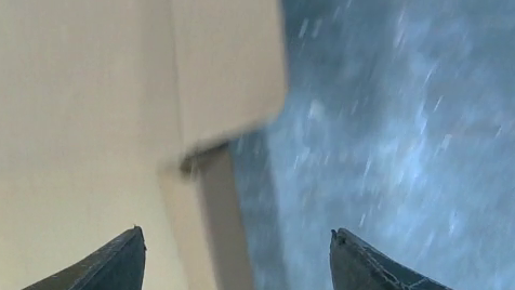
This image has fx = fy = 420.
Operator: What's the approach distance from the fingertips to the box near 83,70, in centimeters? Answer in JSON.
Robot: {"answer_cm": 11.2}
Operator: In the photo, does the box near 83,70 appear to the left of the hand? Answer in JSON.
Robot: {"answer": true}
